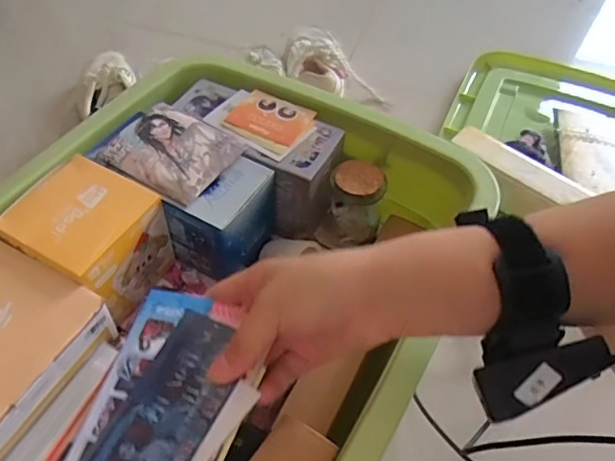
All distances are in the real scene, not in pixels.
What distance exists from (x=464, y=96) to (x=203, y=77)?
56.2 cm

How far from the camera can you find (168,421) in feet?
0.99

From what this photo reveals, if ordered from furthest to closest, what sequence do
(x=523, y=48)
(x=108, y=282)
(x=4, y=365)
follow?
(x=523, y=48), (x=108, y=282), (x=4, y=365)

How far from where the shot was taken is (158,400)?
309mm

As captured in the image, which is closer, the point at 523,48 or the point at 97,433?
the point at 97,433

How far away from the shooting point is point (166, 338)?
339mm

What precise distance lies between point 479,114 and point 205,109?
61.7 cm

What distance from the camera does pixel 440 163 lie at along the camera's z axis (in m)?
0.46

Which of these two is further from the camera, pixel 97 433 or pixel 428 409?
pixel 428 409

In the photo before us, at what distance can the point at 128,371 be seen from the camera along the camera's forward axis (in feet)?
1.07

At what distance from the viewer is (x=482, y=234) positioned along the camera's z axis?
0.974ft

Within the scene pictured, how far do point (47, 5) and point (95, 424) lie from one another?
1107 millimetres

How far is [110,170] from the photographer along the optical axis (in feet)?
1.39

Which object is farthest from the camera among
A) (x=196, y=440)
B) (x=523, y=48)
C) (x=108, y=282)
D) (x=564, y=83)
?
(x=523, y=48)

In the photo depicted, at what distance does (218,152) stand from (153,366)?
189 mm

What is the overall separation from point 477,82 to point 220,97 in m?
0.58

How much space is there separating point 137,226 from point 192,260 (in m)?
0.08

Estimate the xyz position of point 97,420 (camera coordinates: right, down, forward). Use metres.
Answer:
(-0.126, 0.113, 0.310)

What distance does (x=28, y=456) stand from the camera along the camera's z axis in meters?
0.32

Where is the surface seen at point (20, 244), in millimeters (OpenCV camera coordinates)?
(-210, 10, 378)

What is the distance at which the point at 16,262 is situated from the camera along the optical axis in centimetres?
37.9

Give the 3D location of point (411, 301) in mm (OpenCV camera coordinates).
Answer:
(56, 38, 289)

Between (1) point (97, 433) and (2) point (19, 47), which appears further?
(2) point (19, 47)
